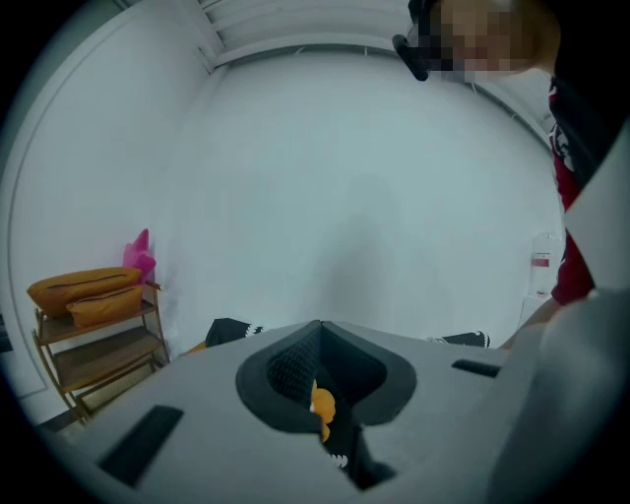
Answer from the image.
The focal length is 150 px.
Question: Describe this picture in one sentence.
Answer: A fisheye view of a plain white room shows a grey device with a dark opening in front, a small shelf holding cushions and a pink object on the left, and a person with a blurred face at the upper right.

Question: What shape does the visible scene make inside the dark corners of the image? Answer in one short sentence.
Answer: The scene looks roughly circular.

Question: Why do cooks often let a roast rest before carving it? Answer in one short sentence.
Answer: Resting helps the meat keep more of its juices when it is cut.

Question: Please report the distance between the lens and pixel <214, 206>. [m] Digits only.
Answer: 0.685

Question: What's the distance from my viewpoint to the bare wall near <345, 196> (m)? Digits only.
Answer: 0.630

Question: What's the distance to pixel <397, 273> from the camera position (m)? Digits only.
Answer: 0.603

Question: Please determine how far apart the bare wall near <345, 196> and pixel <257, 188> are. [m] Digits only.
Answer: 0.419

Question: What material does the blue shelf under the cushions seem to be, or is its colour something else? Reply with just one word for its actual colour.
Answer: Brown

